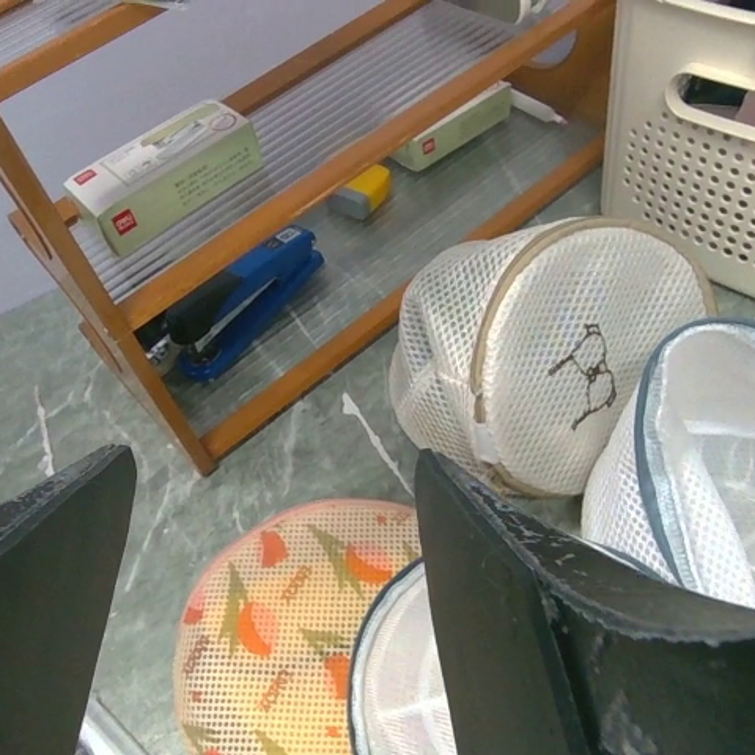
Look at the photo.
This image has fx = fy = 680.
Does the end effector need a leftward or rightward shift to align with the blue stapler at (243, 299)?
Left
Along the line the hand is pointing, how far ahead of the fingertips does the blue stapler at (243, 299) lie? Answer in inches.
11.7 inches
